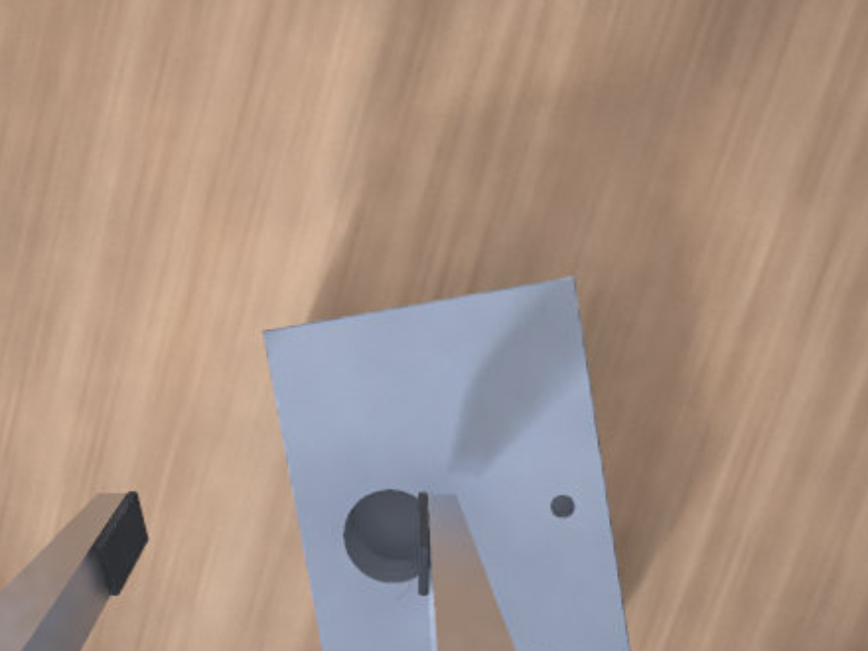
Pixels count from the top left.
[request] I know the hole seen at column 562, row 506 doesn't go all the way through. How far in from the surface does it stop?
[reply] 0.5 centimeters
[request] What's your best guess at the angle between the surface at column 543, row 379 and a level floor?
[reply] 0°
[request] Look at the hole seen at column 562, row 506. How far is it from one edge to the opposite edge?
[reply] 0.6 centimeters
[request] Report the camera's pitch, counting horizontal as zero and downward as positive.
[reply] 88°
